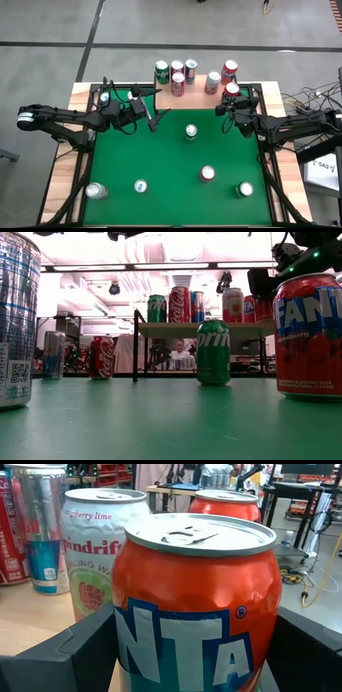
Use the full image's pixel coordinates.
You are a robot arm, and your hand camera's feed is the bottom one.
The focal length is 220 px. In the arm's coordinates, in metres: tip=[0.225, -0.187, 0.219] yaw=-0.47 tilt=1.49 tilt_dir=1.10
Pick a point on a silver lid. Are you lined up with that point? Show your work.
Silver lid: at (196, 527)
Where the gripper would land if lowered straight down: (193, 609)
Offset right in the image ≈ -0.003 m
Offset up in the image ≈ -0.012 m, after correcting for the viewing angle (in raw pixels, the point is above the landing spot)
Image right, in the arm's axes = (cos(yaw), sin(yaw)) = (cos(-0.47), sin(-0.47)) = (0.892, -0.453)
Image up, in the arm's axes = (-sin(yaw), cos(yaw)) = (0.453, 0.892)
Move = offset right · image right + offset up · image up = -0.003 · (0.892, -0.453) + (-0.012) · (0.453, 0.892) = (-0.008, -0.009) m
Goal = tip + move = (0.225, -0.187) + (-0.008, -0.009) = (0.217, -0.196) m
Length of the move = √((-0.008)² + (-0.009)²) = 0.012 m
Lined up (within 0.02 m)? 0.012 < 0.02, so yes
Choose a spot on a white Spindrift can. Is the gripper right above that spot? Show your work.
White Spindrift can: at (97, 547)
Where the gripper would land if lowered straight down: (193, 609)
Offset right in the image ≈ -0.058 m
Offset up in the image ≈ 0.040 m
Image right, in the arm's axes = (cos(yaw), sin(yaw)) = (cos(-0.47), sin(-0.47)) = (0.892, -0.453)
Image up, in the arm's axes = (-sin(yaw), cos(yaw)) = (0.453, 0.892)
Move = offset right · image right + offset up · image up = -0.058 · (0.892, -0.453) + 0.040 · (0.453, 0.892) = (-0.034, 0.062) m
Goal = tip + move = (0.225, -0.187) + (-0.034, 0.062) = (0.191, -0.125) m
Length of the move = √((-0.034)² + 0.062²) = 0.071 m
Lined up (within 0.02 m)? 0.071 ≥ 0.02, so no
